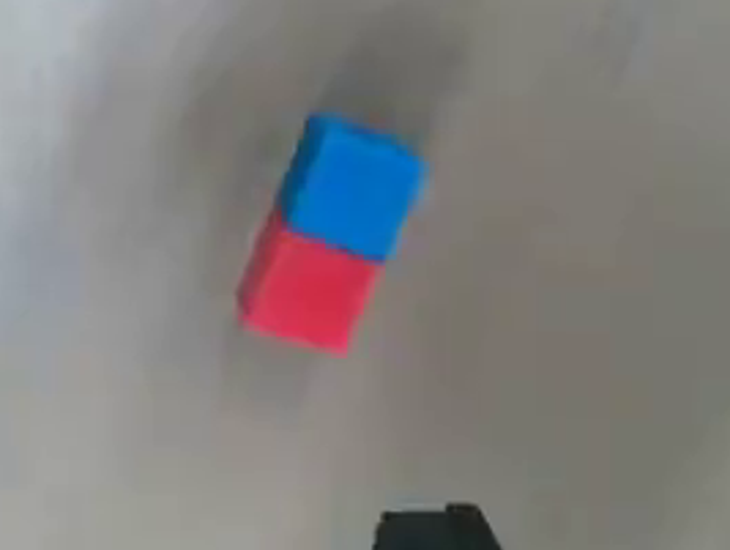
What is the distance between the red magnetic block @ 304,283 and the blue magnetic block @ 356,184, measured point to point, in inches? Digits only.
1.4
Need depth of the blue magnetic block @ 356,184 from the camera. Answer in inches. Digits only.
13.3
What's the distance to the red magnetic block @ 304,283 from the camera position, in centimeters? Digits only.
34.5
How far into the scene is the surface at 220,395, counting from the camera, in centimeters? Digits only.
38.9
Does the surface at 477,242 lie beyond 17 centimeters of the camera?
Yep.
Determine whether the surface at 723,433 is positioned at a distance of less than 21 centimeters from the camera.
Nope.
